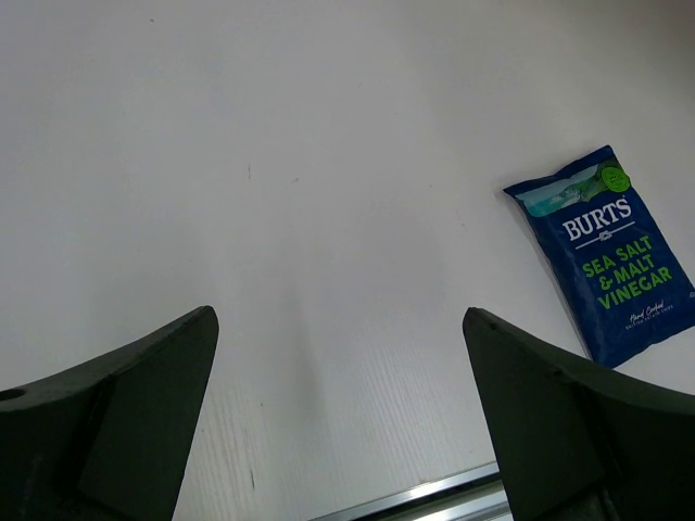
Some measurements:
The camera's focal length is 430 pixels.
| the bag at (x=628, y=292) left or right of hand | right |
